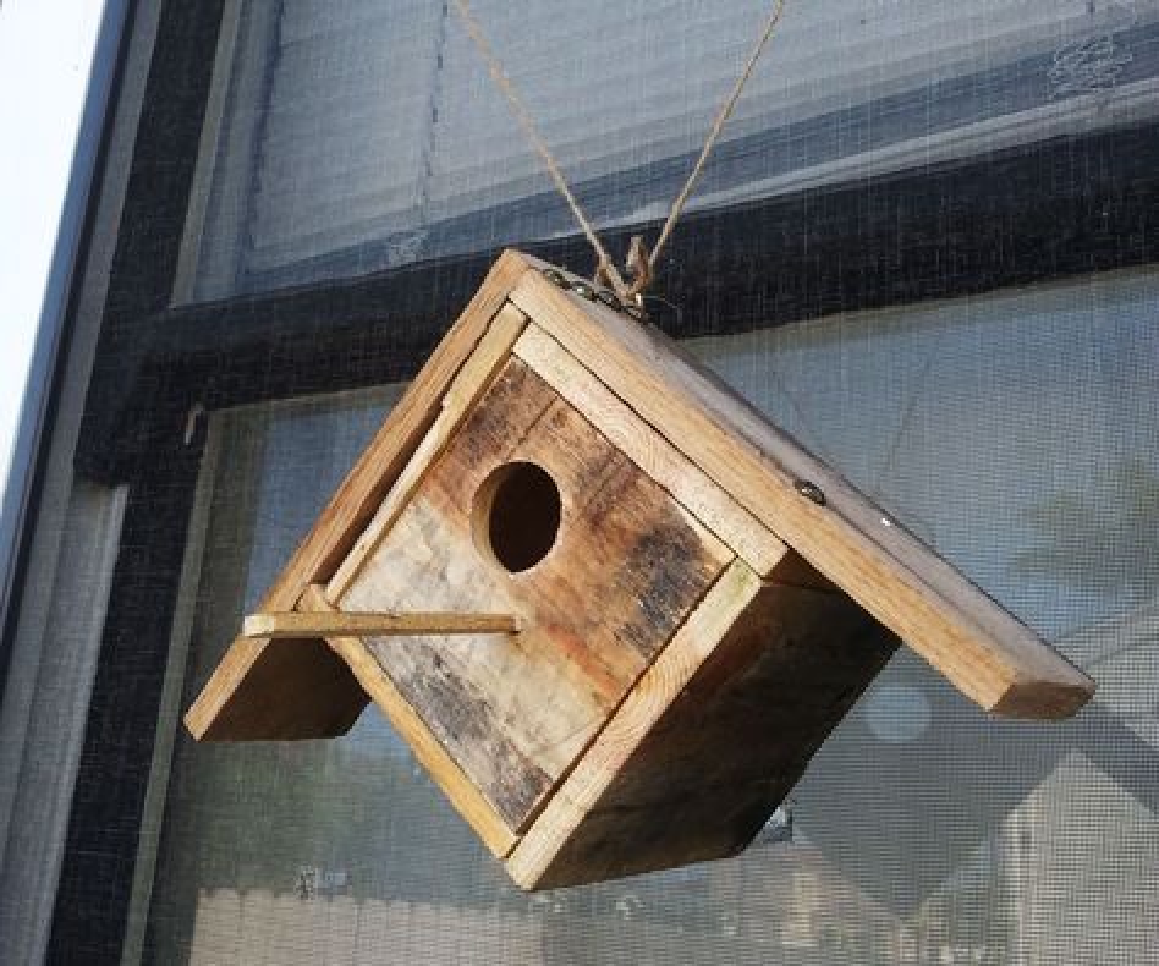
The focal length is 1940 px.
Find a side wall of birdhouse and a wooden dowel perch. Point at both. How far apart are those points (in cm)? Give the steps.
Side wall of birdhouse: at (710, 732), depth ≈ 65.0 cm
Wooden dowel perch: at (372, 624), depth ≈ 59.5 cm
Gap in the image plane ≈ 11.4 cm
Depth gap = 65.0 − 59.5 = 5.5 cm
Distance = √(gap in the image plane² + depth gap²) = √(11.4² + 5.5²) = 12.7 cm
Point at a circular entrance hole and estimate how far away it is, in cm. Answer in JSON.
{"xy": [517, 514], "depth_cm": 73.1}
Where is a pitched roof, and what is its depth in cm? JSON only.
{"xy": [722, 458], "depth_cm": 60.8}
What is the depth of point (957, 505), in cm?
88.7
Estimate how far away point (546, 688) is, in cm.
63.5
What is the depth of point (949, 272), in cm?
90.4
